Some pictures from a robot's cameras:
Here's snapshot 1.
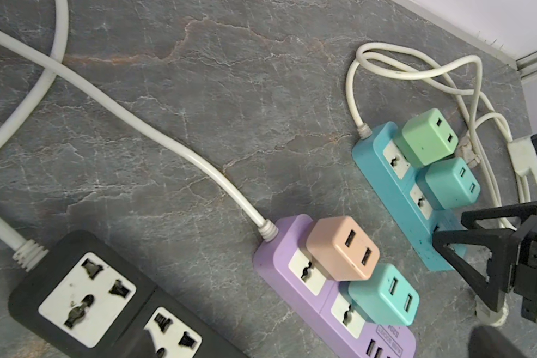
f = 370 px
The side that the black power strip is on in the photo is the left.
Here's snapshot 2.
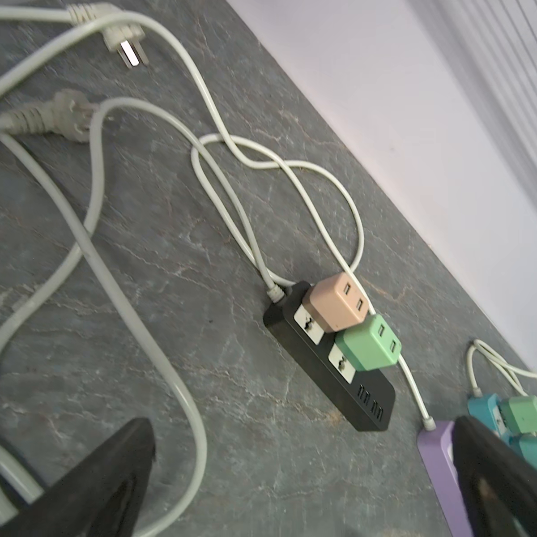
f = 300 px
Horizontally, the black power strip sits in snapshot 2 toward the right.
